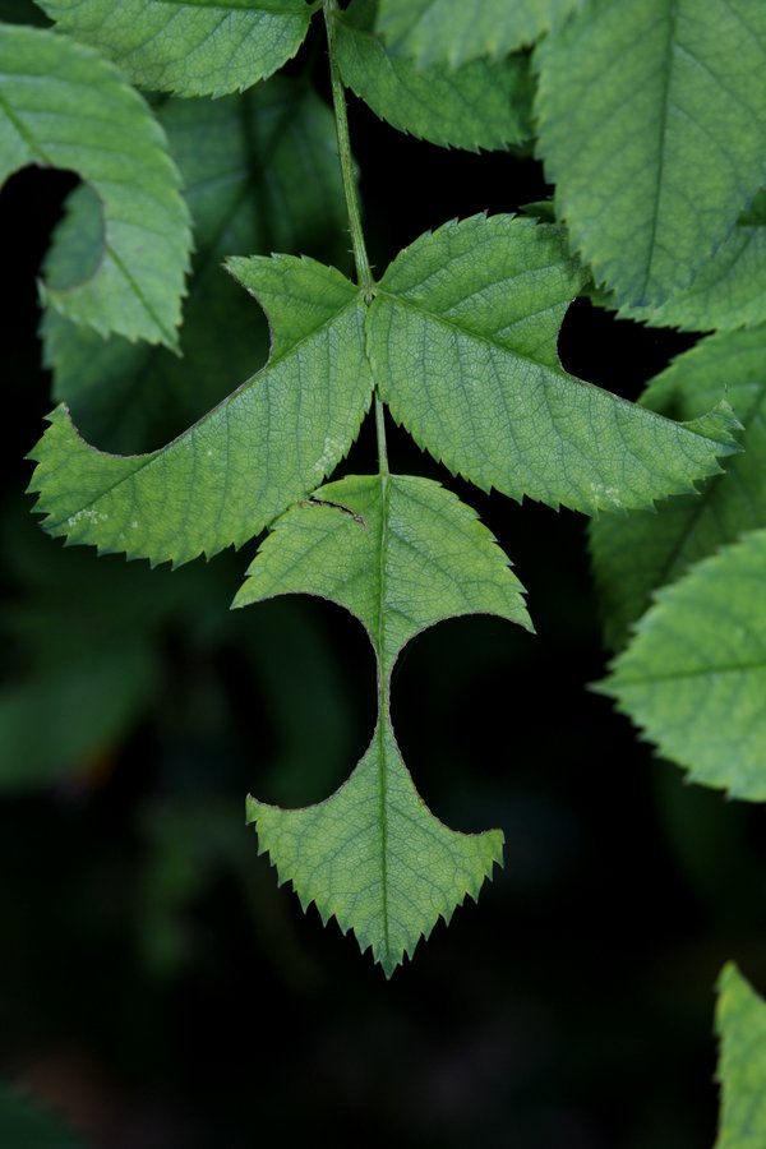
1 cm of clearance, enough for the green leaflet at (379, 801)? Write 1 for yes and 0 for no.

0

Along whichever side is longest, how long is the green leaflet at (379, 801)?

5.0 cm

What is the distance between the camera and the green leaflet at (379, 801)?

17.2 cm

